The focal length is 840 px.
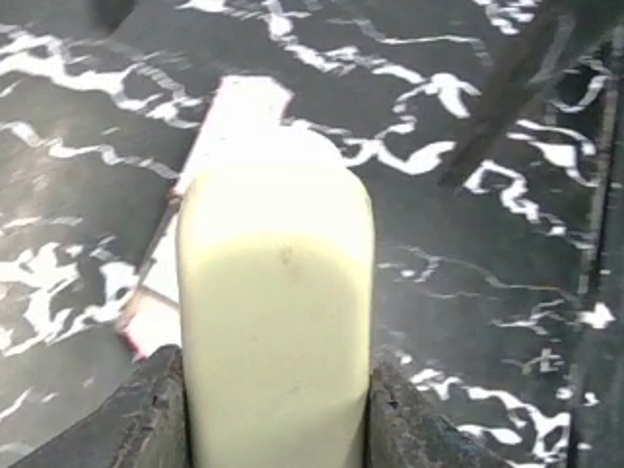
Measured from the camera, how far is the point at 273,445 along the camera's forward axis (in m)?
0.129

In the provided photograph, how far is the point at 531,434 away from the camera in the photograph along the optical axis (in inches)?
16.95

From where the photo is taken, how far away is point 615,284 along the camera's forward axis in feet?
1.552

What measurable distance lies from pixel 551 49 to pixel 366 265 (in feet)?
0.265

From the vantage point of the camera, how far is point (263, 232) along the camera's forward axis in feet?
0.362

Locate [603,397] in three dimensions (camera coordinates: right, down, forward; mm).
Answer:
(156, 88, 452)

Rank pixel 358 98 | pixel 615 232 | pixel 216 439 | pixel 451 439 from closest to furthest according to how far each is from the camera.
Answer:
pixel 451 439 → pixel 216 439 → pixel 358 98 → pixel 615 232

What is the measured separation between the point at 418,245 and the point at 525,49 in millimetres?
267

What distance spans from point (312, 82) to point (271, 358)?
33.9 centimetres

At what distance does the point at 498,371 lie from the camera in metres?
0.434

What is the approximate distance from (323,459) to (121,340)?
262 mm

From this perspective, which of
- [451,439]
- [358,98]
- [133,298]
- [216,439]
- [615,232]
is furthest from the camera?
[615,232]

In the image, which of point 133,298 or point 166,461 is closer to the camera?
point 166,461

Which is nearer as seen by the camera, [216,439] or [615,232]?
[216,439]

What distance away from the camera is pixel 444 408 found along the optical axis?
1.374 ft

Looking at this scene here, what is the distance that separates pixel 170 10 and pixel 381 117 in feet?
0.404

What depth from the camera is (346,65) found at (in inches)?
17.90

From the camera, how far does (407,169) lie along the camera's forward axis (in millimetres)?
449

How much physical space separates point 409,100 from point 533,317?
0.442ft

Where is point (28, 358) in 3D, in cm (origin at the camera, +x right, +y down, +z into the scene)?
(-12.4, 5.4, 36.2)

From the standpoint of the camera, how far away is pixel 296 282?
0.373ft

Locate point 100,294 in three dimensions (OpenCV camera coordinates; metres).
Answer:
(-0.097, 0.028, 0.379)

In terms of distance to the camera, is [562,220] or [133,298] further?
[562,220]
